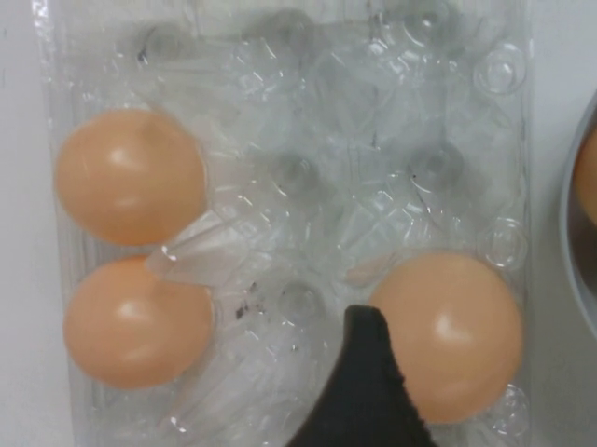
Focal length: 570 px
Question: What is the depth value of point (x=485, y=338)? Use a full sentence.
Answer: Along the camera's viewing axis, point (x=485, y=338) is 0.151m out.

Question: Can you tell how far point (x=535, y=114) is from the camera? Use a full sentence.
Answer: Point (x=535, y=114) sits 0.195m from the camera.

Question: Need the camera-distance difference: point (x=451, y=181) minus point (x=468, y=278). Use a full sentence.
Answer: The camera's distance to point (x=451, y=181) is greater than its distance to point (x=468, y=278) by 0.042m.

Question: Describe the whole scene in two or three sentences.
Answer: A clear plastic egg carton sits on a pale surface, with three brownish-orange eggs in it and many empty spaces. A dark, blurry object, likely part of the gripper, reaches in from the bottom edge. At the right edge, part of a rounded container is visible with something orange-brown inside.

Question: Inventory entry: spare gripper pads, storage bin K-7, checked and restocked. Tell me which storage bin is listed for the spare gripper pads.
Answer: The spare gripper pads are listed in storage bin K-7.

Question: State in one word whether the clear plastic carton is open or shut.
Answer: Open

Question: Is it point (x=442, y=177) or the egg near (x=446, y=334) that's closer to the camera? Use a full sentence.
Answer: In this photo, of point (x=442, y=177) and the egg near (x=446, y=334), the one closer to the camera is the egg near (x=446, y=334).

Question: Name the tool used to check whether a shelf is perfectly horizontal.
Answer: A spirit level

